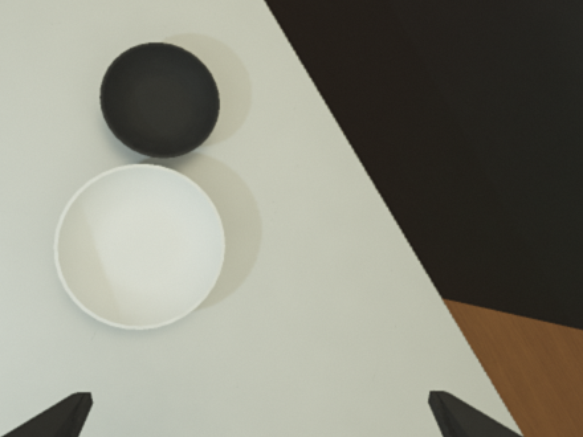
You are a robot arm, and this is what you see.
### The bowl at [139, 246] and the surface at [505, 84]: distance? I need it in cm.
Just about 52 cm.

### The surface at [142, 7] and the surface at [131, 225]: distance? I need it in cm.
Just about 22 cm.

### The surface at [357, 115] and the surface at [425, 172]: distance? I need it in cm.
Just about 20 cm.

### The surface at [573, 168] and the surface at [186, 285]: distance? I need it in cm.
Just about 52 cm.

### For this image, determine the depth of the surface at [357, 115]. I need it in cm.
97 cm, roughly.

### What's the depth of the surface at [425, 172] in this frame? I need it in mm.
Its depth is about 883 mm.

